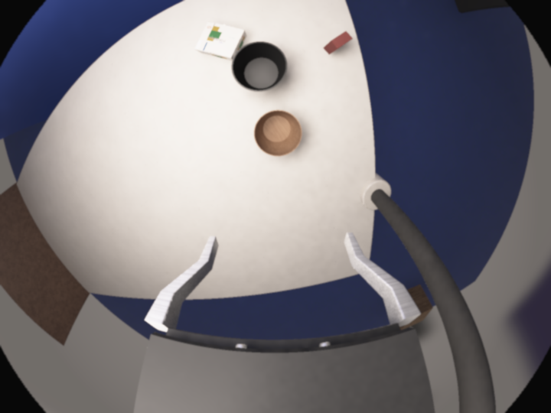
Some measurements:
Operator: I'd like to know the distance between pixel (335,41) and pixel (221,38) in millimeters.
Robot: about 210 mm
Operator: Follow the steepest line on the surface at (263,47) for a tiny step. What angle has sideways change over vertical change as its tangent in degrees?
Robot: about 6 deg
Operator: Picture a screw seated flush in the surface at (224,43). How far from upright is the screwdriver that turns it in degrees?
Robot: about 0 deg
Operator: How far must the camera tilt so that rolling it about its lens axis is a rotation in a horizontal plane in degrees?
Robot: about 31 deg
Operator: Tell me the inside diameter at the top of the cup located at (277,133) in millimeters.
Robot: about 85 mm
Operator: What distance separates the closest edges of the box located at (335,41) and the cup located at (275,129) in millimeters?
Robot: about 161 mm
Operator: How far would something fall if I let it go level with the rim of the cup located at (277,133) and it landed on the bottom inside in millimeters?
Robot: about 61 mm
